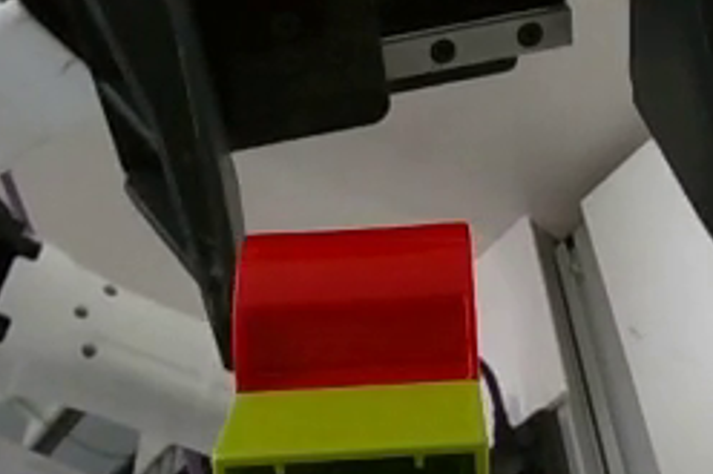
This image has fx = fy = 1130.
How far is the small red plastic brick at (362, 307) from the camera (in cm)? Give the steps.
Actual span ≈ 3.1 cm
Endpoints: (234, 314), (472, 301)
Span in pixels = √((472 − 234)² + (314 − 301)²) = 238 px
Distance = focal length × actual span / span in pixels = 1130 × 3.1 / 238 = 14.7 cm
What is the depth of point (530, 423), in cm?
73.1
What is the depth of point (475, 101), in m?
0.788
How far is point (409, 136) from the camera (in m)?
0.805
